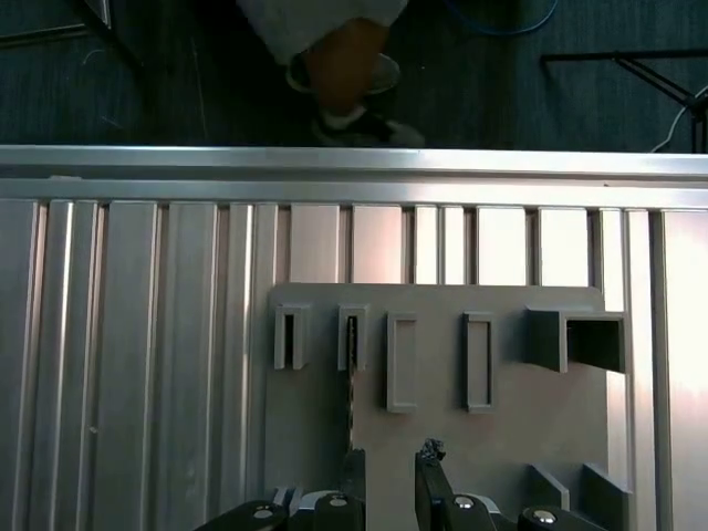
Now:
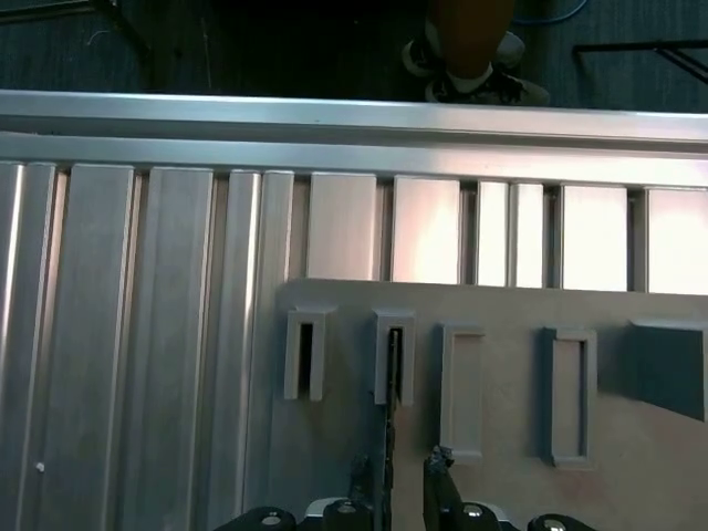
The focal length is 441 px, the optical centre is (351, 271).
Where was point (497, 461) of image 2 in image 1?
[432, 412]
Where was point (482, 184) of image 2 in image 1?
[418, 208]
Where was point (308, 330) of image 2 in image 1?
[290, 319]
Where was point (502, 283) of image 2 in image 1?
[434, 281]
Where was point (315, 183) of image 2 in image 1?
[294, 211]
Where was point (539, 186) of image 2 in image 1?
[460, 208]
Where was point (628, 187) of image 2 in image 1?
[526, 207]
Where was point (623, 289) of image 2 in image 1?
[521, 282]
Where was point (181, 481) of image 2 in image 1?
[201, 434]
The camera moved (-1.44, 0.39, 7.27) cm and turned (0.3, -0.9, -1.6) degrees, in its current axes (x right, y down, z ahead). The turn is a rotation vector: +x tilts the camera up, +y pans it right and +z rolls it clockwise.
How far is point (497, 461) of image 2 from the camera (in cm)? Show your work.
Same point in image 1: (432, 412)
Lens distortion: small
Without the rotation = (432, 412) rotated by (-0.3, 0.9, 1.6) degrees = (435, 417)
Parallax in x = 435 - 497 = -62 px
Pixels from centre = 435 - 351 = 84 px
Depth = (focal length · move right - pixels from centre · move ahead) / parallax = (441 · (-1.44) - 84 · 7.27) / (-62) = (-635.04 - 610.68) / (-62) = -1245.72 / (-62) = 20.1 cm
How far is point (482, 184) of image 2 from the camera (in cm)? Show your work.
Same point in image 1: (418, 208)
Lens distortion: small
Without the rotation = (418, 208) rotated by (-0.3, 0.9, 1.6) degrees = (427, 212)
Parallax in x = 427 - 482 = -55 px
Pixels from centre = 427 - 351 = 76 px
Depth = (focal length · move right - pixels from centre · move ahead) / parallax = (441 · (-1.44) - 76 · 7.27) / (-55) = (-635.04 - 552.52) / (-55) = -1187.56 / (-55) = 21.6 cm
